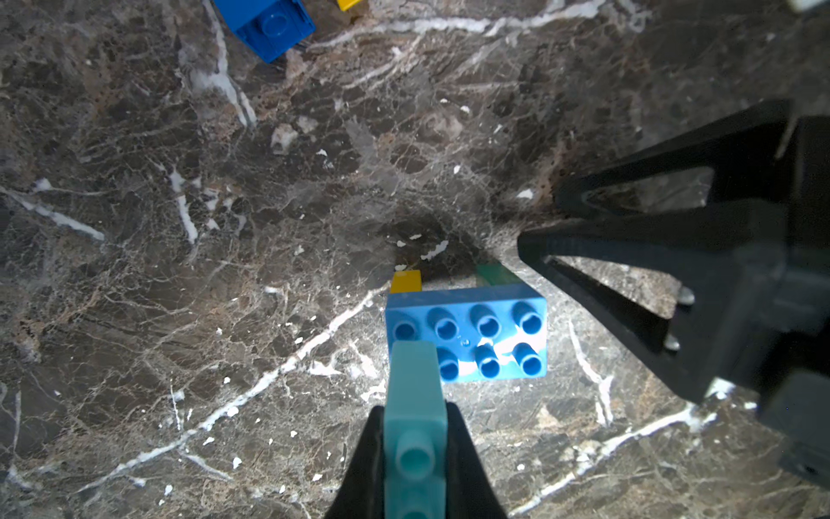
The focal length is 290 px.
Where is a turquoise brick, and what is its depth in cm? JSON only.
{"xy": [413, 382], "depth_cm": 8.3}
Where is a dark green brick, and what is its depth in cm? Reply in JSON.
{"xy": [493, 276], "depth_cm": 14.7}
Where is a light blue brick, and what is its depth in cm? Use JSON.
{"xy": [490, 314], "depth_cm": 11.0}
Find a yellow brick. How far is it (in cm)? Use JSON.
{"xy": [405, 281], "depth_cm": 15.4}
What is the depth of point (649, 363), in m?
0.11
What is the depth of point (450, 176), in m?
0.16
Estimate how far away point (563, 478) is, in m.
0.19
